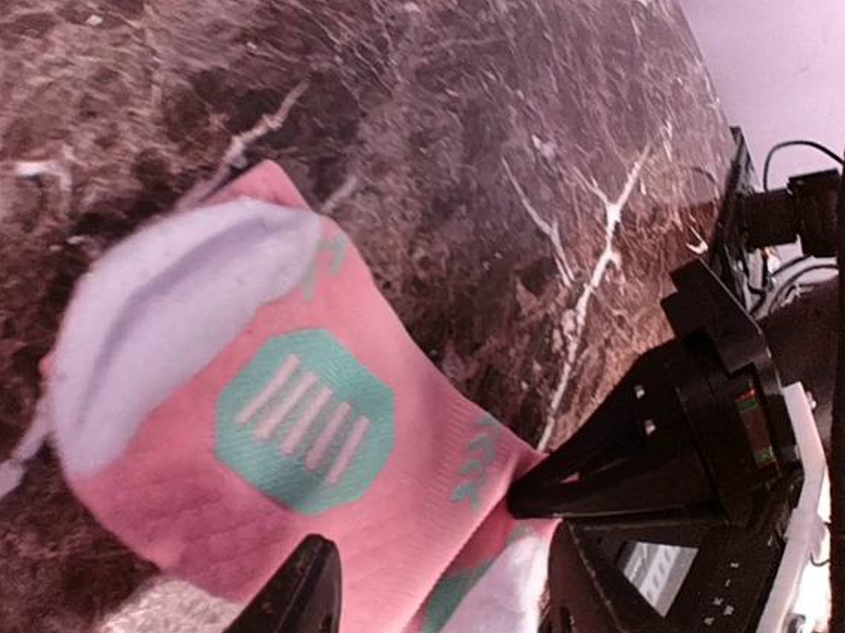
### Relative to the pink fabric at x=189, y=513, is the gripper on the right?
Yes.

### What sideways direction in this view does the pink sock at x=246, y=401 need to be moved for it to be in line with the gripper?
Right.

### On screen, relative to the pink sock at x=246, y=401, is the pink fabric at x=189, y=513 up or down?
Down.

